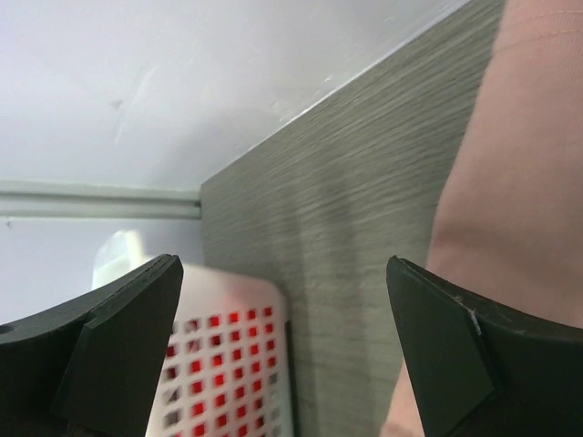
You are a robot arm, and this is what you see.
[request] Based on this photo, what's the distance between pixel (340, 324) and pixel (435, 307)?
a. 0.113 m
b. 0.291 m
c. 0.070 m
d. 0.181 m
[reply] a
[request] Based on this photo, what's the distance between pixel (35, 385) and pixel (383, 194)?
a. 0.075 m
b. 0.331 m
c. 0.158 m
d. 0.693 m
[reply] c
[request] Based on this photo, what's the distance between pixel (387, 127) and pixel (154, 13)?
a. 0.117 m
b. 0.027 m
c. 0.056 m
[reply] a
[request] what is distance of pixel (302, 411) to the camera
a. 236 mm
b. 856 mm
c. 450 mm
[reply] a
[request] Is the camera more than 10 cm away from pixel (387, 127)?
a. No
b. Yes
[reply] b
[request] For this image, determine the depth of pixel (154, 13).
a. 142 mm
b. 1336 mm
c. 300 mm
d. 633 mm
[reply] a
